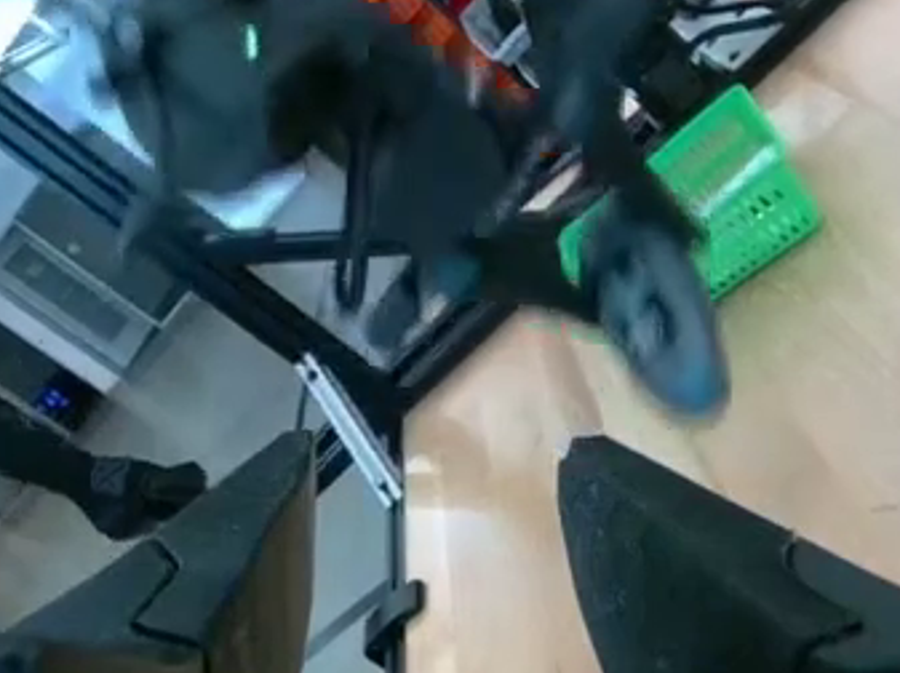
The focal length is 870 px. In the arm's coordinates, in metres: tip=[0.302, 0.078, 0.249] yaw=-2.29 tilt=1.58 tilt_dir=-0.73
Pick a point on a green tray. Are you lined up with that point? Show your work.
Green tray: pixel (749, 231)
Where the gripper would land, going straight down: below the picture
Error right in the picture ≈ 0.082 m
Error up in the picture ≈ 0.377 m
Picture right, in the arm's axes = (cos(yaw), sin(yaw)) = (cos(-2.29), sin(-2.29)) = (-0.659, -0.752)
Picture up, in the arm's axes = (-sin(yaw), cos(yaw)) = (0.752, -0.659)
Move = error right · picture right + error up · picture up = 0.082 · (-0.659, -0.752) + 0.377 · (0.752, -0.659) = (0.229, -0.310) m
Goal = tip + move = (0.302, 0.078) + (0.229, -0.310) = (0.531, -0.232) m
Length of the move = √(0.229² + (-0.310)²) = 0.385 m
Lined up (within 0.02 m)? 0.385 ≥ 0.02, so no
